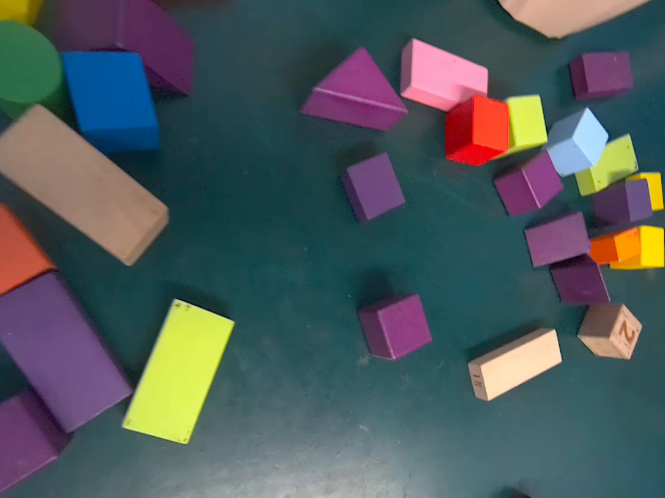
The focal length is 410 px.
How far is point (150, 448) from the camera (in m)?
0.204
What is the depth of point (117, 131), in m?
0.177
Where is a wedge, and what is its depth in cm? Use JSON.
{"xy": [353, 93], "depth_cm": 22.3}
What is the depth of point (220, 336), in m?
0.205
